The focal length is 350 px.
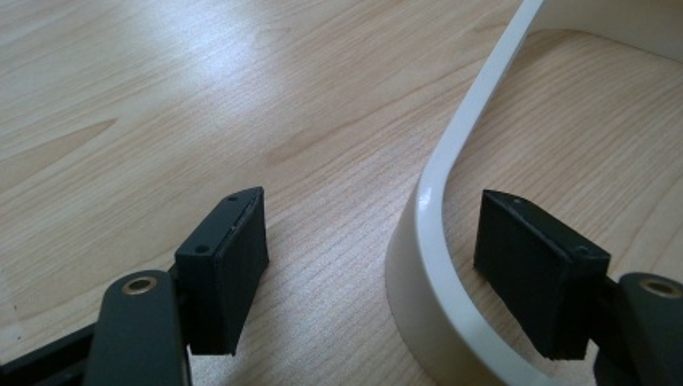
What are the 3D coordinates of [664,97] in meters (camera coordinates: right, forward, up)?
(0.133, 0.142, 0.039)

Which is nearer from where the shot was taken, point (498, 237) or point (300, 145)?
point (498, 237)

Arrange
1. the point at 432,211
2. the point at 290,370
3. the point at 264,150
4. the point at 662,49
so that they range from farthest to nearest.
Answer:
the point at 662,49, the point at 264,150, the point at 290,370, the point at 432,211

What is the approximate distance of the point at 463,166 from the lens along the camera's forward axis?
4.85 inches

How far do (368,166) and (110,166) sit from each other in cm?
9.0

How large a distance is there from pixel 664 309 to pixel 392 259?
56 millimetres

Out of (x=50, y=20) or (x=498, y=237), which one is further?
(x=50, y=20)

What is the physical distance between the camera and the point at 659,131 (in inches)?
5.23

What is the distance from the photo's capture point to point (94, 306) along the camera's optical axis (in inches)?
3.84

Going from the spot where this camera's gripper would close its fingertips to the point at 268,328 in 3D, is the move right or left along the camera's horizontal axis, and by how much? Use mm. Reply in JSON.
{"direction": "left", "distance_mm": 30}

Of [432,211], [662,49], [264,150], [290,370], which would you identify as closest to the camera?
[432,211]

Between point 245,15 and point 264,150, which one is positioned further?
point 245,15

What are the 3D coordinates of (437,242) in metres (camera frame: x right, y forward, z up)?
(0.019, 0.068, -0.010)

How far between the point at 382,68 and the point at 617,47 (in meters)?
0.11

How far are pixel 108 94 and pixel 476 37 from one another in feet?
0.53

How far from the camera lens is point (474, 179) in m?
0.12

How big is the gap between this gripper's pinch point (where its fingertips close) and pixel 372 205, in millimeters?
4

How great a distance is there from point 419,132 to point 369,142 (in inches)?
0.77

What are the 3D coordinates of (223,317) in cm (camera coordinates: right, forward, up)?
(-2.2, 6.5, -2.4)

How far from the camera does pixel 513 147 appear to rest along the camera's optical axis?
0.419 ft

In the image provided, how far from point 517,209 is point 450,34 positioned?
113 mm

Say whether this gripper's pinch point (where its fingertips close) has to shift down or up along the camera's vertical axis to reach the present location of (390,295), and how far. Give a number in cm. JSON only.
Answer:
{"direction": "down", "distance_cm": 2.2}

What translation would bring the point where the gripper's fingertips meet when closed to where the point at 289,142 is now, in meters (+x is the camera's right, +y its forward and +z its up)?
(-0.029, 0.015, 0.025)

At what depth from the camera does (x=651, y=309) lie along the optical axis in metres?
0.05

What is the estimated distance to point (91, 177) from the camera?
0.390 ft

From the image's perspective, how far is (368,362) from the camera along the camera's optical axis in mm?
92

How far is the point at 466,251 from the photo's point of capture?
10.7 centimetres
